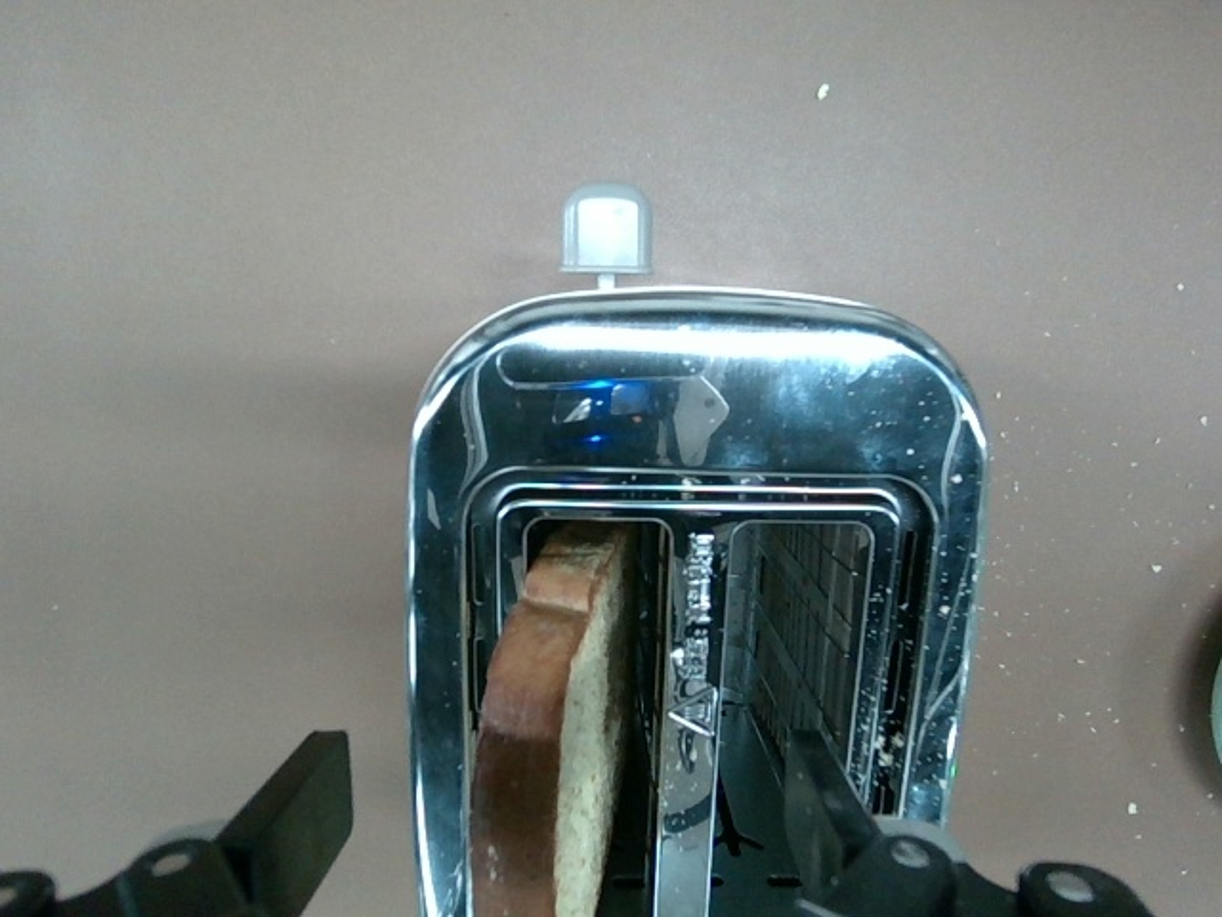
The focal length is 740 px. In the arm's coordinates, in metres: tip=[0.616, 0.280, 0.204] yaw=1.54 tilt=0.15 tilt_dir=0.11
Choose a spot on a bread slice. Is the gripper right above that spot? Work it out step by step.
Bread slice: pixel (554, 711)
Spot straight below the gripper: (570, 746)
Offset right in the picture ≈ -0.002 m
Offset up in the picture ≈ 0.015 m
Picture right, in the arm's axes = (cos(yaw), sin(yaw)) = (cos(1.54), sin(1.54)) = (0.031, 1.000)
Picture up, in the arm's axes = (-sin(yaw), cos(yaw)) = (-1.000, 0.031)
Move = offset right × picture right + offset up × picture up = -0.002 × (0.031, 1.000) + 0.015 × (-1.000, 0.031) = (-0.015, -0.002) m
New position = tip + move = (0.616, 0.280) + (-0.015, -0.002) = (0.601, 0.278) m
Distance to move = √((-0.015)² + (-0.002)²) = 0.015 m
Lined up (within 0.02 m)? 0.015 < 0.02, so yes
